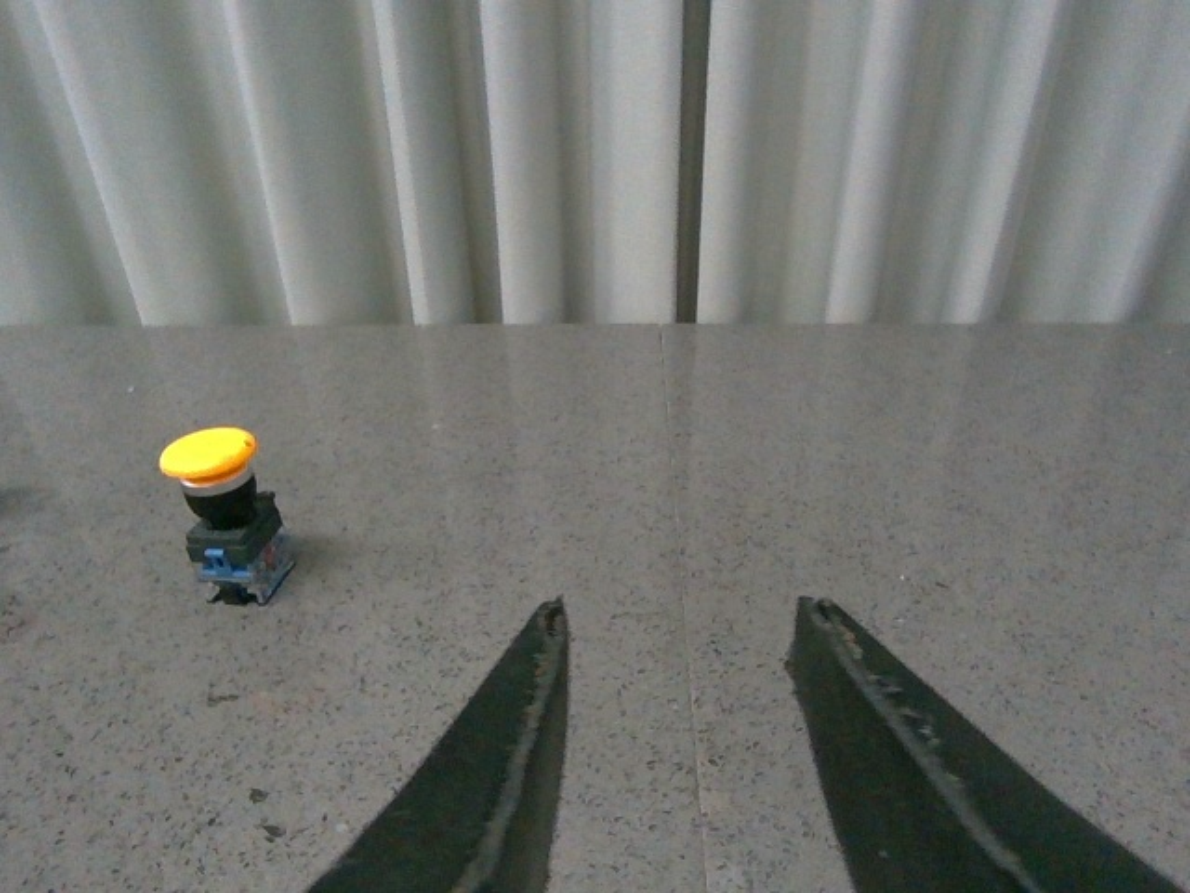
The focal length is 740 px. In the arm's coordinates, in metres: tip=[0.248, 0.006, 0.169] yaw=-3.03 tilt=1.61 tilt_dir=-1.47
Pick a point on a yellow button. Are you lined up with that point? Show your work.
Yellow button: at (222, 512)
Where the gripper would land if lowered vertically: below the picture
Offset right in the picture ~ -0.175 m
Offset up in the picture ~ 0.198 m
Picture right, in the arm's axes = (cos(yaw), sin(yaw)) = (cos(-3.03), sin(-3.03)) = (-0.994, -0.111)
Picture up, in the arm's axes = (-sin(yaw), cos(yaw)) = (0.111, -0.994)
Move = offset right * picture right + offset up * picture up = -0.175 * (-0.994, -0.111) + 0.198 * (0.111, -0.994) = (0.196, -0.177) m
Goal = tip + move = (0.248, 0.006) + (0.196, -0.177) = (0.444, -0.171) m
Length of the move = sqrt(0.196**2 + (-0.177)**2) = 0.264 m
Lined up (within 0.02 m)? 0.264 >= 0.02, so no
